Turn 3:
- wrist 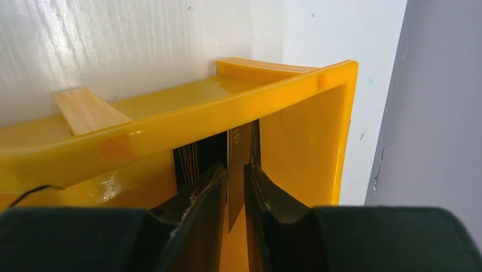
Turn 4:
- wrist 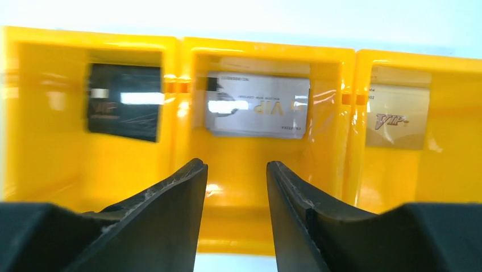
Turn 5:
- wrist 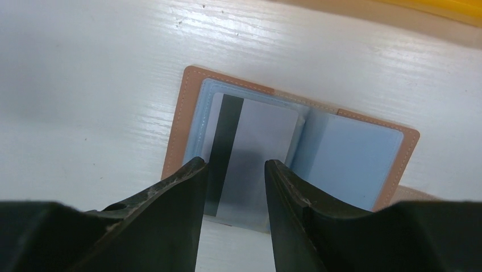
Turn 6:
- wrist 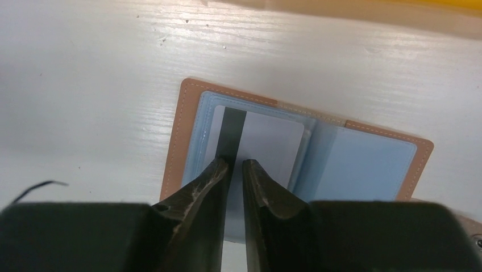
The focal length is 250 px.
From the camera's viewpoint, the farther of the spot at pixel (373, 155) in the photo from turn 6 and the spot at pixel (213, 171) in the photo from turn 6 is the spot at pixel (373, 155) in the photo from turn 6.
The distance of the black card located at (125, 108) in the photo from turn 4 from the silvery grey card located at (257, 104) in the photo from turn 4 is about 0.125 metres.
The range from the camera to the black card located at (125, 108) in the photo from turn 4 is 0.230 metres.
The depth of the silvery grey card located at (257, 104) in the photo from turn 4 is 0.231 metres.
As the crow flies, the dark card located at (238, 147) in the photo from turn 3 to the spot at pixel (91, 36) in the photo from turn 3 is 0.098 metres.
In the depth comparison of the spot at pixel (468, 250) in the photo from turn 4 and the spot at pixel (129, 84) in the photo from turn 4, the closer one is the spot at pixel (468, 250) in the photo from turn 4.
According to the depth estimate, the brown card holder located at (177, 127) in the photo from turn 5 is 0.166 metres from the camera.
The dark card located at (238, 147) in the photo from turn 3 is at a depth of 0.157 metres.
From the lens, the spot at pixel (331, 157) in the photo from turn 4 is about 0.173 metres away.
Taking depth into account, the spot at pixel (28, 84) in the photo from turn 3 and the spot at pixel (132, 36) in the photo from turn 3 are 0.051 metres apart.
